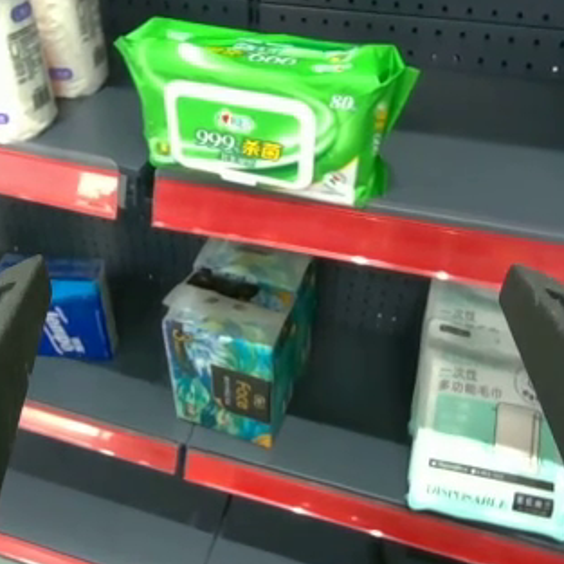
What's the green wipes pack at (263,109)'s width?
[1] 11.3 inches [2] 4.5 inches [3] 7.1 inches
[2]
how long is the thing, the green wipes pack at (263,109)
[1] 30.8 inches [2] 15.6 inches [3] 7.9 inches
[3]
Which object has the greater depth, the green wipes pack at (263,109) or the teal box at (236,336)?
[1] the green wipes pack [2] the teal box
[2]
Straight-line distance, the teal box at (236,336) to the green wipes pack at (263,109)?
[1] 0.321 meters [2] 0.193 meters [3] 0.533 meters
[1]
